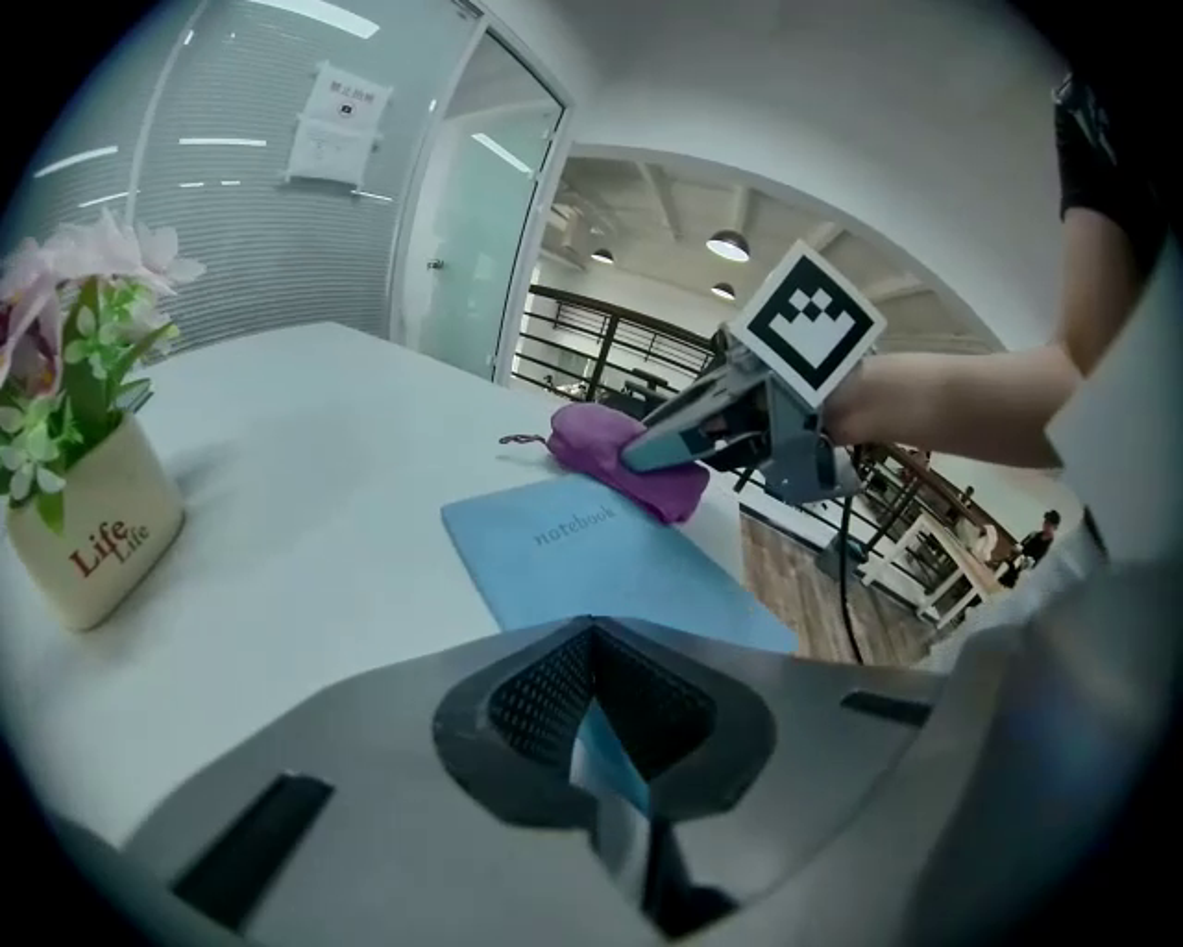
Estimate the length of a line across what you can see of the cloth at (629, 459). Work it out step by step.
True size: about 14.1 cm
Endpoints: (553, 416), (699, 499)
Size in the image = sqrt((699 - 553)^2 + (499 - 416)^2) = 168 px
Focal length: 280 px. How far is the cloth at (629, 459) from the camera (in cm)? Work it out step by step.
Distance = focal length * true size / size in the image = 280 * 14.1 / 168 = 23.5 cm
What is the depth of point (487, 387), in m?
0.389
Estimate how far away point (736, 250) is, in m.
2.392
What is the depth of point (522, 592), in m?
0.140
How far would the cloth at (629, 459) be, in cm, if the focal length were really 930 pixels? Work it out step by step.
Distance = focal length * true size / size in the image = 930 * 14.1 / 168 = 78.1 cm
